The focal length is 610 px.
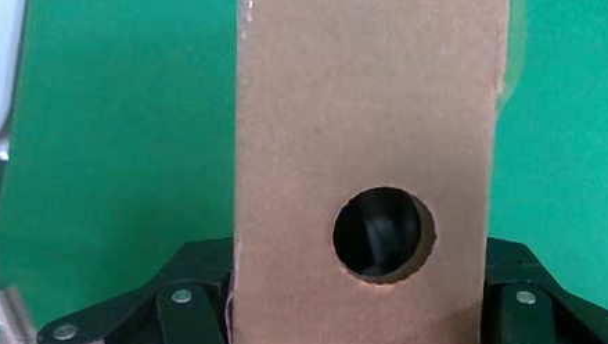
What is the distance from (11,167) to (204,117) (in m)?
0.11

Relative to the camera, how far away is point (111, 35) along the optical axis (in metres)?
0.33

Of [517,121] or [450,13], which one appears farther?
[517,121]

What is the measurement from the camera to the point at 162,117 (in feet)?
1.09

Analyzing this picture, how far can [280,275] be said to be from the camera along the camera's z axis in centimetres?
12.0

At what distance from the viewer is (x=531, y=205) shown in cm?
31.6

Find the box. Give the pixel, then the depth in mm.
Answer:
(371,143), 119 mm

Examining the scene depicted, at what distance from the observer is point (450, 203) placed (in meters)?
0.12

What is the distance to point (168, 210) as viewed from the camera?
0.34 m

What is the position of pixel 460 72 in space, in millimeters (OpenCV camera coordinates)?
(31, -19, 118)

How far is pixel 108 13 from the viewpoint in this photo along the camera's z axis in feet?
1.09

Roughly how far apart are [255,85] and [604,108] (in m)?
0.25

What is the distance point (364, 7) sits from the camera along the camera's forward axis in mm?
117

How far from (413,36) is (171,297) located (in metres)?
0.07

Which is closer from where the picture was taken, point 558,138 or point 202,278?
point 202,278

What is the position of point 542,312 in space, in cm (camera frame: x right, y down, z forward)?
(4.6, 2.7, 11.4)

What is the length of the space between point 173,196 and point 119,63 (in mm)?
78

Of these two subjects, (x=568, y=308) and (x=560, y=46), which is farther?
(x=560, y=46)
